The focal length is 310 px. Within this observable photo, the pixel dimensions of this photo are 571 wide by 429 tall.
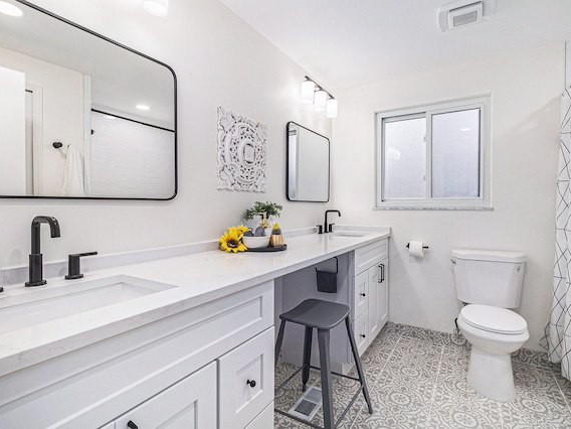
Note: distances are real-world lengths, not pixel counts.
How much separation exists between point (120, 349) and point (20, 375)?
0.17 meters

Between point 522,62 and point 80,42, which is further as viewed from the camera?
point 522,62

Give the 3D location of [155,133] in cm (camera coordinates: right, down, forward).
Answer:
(-60, -37, 142)

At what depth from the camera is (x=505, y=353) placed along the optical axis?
179 cm

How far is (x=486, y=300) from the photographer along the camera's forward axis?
2.20 meters

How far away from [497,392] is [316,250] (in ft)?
4.46

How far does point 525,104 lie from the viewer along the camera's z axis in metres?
2.26

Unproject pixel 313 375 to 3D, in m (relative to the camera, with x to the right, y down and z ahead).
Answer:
(0.18, 1.06, 2.01)

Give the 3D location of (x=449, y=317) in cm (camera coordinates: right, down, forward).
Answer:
(136, 85, 252)

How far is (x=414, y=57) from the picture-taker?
2.39 meters

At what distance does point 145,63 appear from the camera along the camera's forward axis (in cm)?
139

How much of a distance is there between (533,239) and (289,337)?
6.35 ft

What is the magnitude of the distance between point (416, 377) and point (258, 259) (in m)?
1.43

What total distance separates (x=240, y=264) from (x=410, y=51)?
2086 millimetres

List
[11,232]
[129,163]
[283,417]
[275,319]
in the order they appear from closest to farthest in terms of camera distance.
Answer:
1. [11,232]
2. [129,163]
3. [283,417]
4. [275,319]

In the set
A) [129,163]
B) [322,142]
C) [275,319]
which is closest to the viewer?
[129,163]

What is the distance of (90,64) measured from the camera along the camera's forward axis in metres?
1.21

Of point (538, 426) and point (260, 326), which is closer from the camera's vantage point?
point (260, 326)

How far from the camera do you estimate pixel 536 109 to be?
7.32 ft

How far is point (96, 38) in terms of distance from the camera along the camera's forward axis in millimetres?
1215

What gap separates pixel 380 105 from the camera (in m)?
2.83

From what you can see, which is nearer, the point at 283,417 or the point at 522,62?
the point at 283,417

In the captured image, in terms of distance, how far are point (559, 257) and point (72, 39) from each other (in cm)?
290
